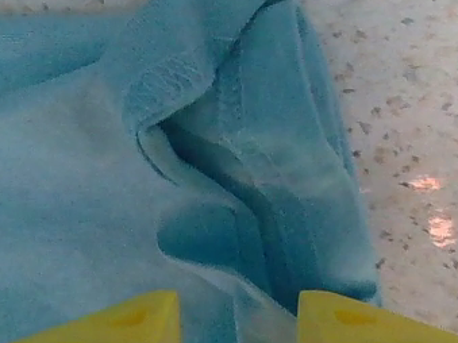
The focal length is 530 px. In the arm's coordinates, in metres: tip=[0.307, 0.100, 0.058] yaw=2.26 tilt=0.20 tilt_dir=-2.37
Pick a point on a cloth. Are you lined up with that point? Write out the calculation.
Cloth: at (8, 176)
Where the gripper would land: (240, 236)
Error right in the image ≈ -0.058 m
Error up in the image ≈ 0.011 m
Image right, in the arm's axes = (cos(yaw), sin(yaw)) = (cos(2.26), sin(2.26)) = (-0.636, 0.772)
Image up, in the arm's axes = (-sin(yaw), cos(yaw)) = (-0.772, -0.636)
Move = error right * image right + error up * image up = -0.058 * (-0.636, 0.772) + 0.011 * (-0.772, -0.636) = (0.028, -0.052) m
Target = tip + move = (0.307, 0.100) + (0.028, -0.052) = (0.335, 0.048) m
Length of the move = sqrt(0.028^2 + (-0.052)^2) = 0.059 m
Lined up (within 0.02 m)? 0.059 >= 0.02, so no
